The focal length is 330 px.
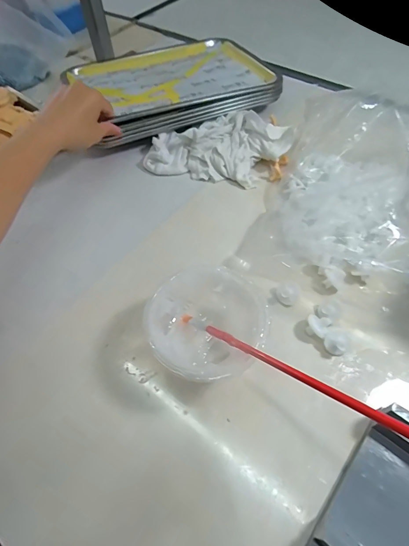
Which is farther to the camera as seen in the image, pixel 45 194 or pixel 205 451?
pixel 45 194

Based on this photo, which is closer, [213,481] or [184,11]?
[213,481]

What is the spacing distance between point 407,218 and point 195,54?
531 mm

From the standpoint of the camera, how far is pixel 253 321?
1.005 feet

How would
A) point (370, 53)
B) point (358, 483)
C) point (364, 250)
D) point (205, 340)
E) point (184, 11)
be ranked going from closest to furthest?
point (358, 483)
point (205, 340)
point (364, 250)
point (370, 53)
point (184, 11)

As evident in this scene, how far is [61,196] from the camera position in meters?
0.47

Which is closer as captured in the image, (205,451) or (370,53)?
(205,451)

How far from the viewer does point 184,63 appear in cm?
65.6

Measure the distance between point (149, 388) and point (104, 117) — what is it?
0.38 m

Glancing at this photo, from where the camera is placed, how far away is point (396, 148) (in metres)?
0.42

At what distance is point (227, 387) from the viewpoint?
1.071ft

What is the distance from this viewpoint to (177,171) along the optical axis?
1.653ft

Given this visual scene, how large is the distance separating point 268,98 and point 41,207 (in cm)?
41.6

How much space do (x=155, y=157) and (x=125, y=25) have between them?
576mm

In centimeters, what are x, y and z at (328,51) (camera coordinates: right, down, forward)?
(29.1, -51.8, 76.6)

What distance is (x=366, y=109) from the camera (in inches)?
15.85

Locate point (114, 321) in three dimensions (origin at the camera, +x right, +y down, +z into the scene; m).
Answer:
(-0.102, 0.054, 0.368)

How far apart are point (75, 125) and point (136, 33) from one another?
1.924 ft

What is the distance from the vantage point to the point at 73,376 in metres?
0.33

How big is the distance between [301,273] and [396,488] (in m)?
0.22

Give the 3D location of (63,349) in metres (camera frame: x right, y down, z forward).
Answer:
(-0.150, 0.081, 0.349)

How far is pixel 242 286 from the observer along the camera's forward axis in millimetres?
324

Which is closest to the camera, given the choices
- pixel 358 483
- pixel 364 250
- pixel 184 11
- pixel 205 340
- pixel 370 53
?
pixel 358 483
